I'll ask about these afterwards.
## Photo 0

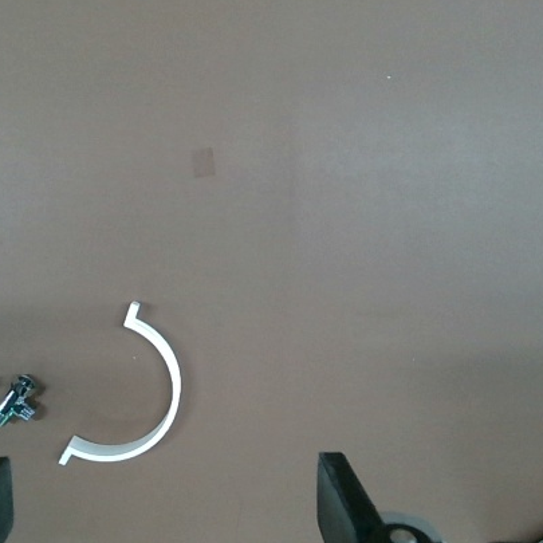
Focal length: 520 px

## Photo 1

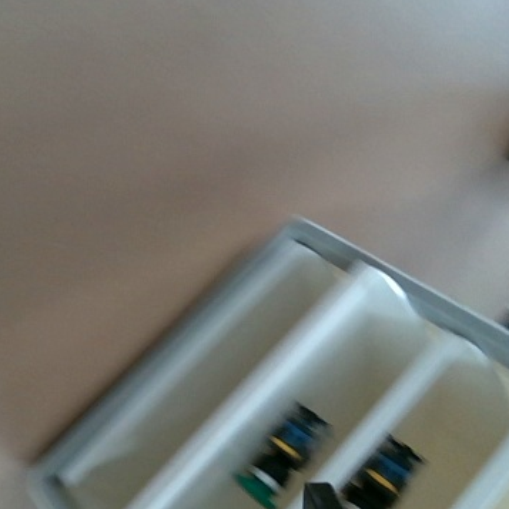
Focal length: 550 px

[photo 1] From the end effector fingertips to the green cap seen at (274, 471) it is 25.4 centimetres.
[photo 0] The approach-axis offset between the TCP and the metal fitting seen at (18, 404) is 38.9 centimetres.
